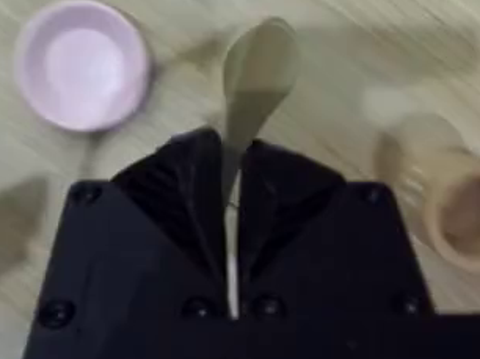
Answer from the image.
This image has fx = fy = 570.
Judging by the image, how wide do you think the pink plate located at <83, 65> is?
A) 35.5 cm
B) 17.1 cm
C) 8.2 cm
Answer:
C)
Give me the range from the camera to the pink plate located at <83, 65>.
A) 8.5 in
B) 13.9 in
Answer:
B)
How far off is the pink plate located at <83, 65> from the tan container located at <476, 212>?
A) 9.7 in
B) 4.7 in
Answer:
A)
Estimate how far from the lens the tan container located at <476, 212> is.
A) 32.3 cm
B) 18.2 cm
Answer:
A)
